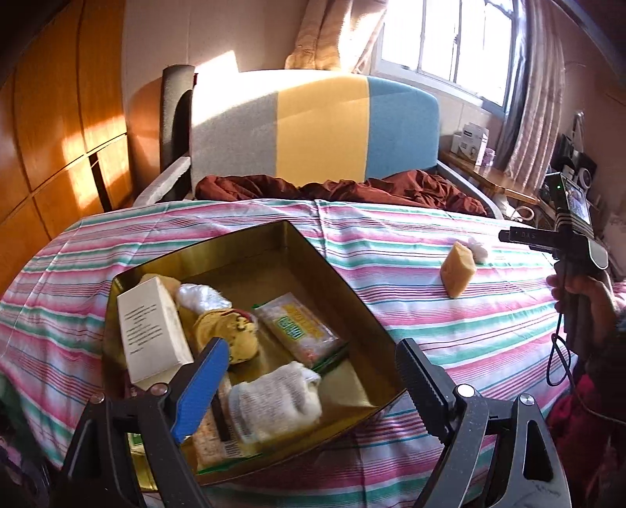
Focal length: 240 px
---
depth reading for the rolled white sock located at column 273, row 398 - 168mm
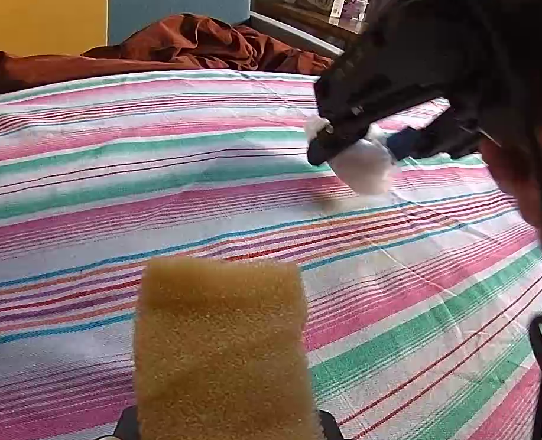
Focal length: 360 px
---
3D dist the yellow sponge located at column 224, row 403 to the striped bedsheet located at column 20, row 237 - 137mm
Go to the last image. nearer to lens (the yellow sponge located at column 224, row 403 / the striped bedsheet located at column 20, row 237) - the yellow sponge
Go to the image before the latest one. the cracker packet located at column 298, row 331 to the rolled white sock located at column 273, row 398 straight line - 89mm
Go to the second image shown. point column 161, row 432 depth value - 64mm
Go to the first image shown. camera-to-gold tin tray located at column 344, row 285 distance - 262mm
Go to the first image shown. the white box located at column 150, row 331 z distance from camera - 167mm
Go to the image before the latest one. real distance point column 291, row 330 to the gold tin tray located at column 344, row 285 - 75mm
